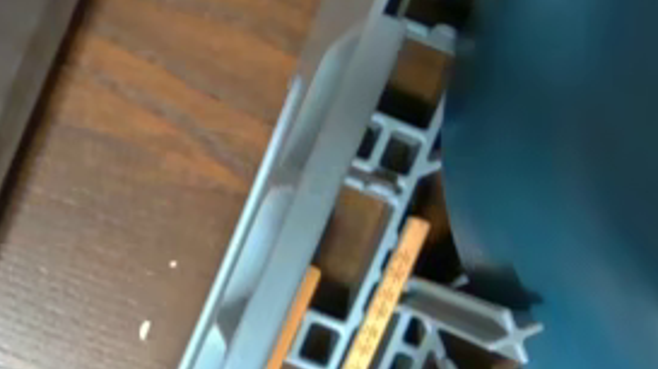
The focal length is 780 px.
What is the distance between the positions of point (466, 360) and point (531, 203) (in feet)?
0.302

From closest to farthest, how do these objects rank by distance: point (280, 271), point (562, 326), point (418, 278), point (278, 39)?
point (280, 271), point (562, 326), point (418, 278), point (278, 39)

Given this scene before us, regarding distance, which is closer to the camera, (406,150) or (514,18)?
(514,18)

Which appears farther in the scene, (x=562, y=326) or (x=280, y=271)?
(x=562, y=326)

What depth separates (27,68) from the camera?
25.8 centimetres

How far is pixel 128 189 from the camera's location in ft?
0.870

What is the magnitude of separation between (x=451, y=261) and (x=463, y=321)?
57mm

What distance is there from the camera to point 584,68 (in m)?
0.194

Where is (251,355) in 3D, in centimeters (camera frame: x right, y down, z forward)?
(-1.7, 3.8, 17.2)

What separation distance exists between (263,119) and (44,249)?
89 mm

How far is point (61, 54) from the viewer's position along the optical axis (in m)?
0.262

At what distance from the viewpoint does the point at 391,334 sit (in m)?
0.263

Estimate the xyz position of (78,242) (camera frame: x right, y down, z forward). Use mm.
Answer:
(-87, 20, 261)

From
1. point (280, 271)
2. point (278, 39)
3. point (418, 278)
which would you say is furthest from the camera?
point (278, 39)

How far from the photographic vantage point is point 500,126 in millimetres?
207

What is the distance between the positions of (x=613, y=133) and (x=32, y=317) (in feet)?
0.609

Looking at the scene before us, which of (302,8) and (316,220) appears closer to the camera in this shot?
(316,220)

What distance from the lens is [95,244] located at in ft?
0.861

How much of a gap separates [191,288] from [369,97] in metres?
0.118

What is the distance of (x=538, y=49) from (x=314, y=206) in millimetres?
68

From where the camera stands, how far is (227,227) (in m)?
0.270

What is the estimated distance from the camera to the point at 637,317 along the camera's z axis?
0.613 feet

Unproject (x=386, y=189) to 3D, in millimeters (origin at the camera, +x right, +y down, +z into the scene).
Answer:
(17, 2, 263)
